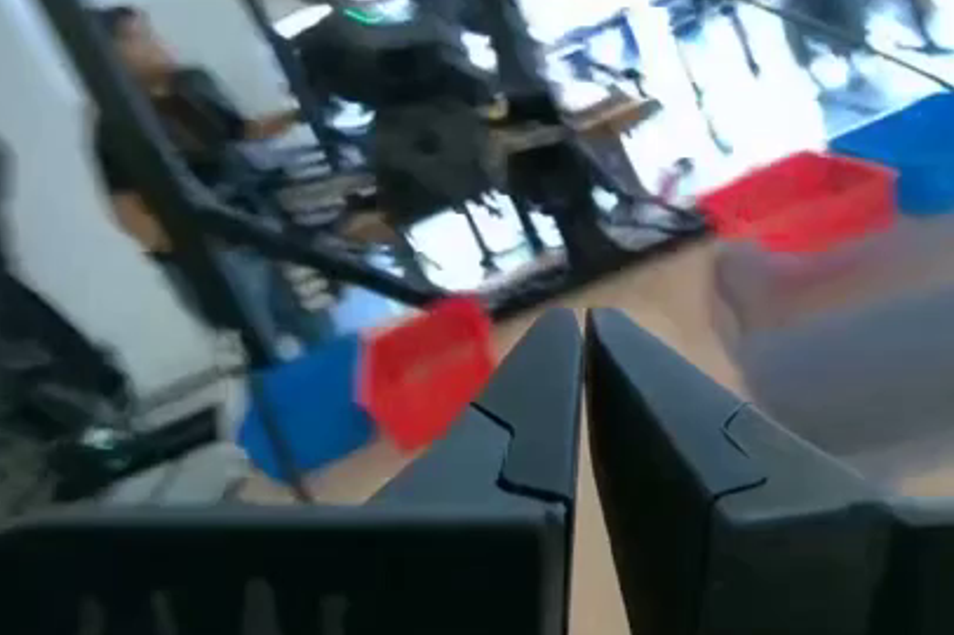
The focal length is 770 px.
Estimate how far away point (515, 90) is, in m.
0.726
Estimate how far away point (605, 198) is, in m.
0.775
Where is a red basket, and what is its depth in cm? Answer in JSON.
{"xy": [821, 219], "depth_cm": 56.7}
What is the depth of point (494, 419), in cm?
7.1
